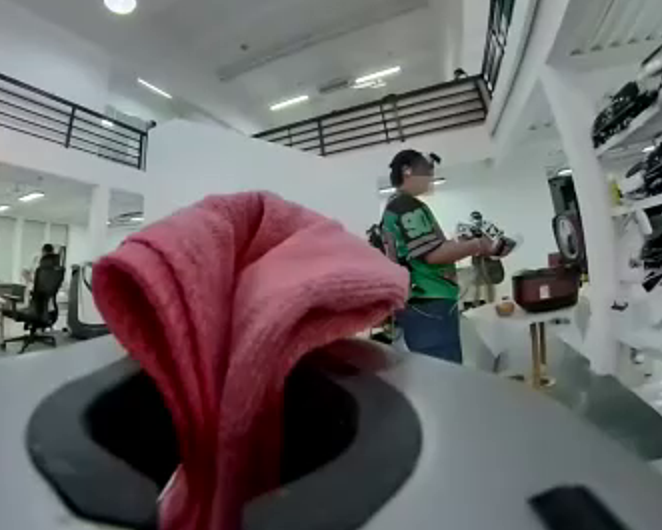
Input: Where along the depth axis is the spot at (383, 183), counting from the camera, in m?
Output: Somewhere near 4.534 metres.
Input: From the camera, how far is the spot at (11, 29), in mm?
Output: Looks like 1697 millimetres.
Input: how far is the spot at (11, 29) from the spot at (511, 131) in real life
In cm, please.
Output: That's roughly 703.5 centimetres.
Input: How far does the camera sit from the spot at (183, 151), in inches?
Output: It's roughly 142.1 inches from the lens.
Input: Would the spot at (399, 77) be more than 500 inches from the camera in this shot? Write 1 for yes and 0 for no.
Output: 0
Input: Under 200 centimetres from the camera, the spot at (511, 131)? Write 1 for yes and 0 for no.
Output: 0
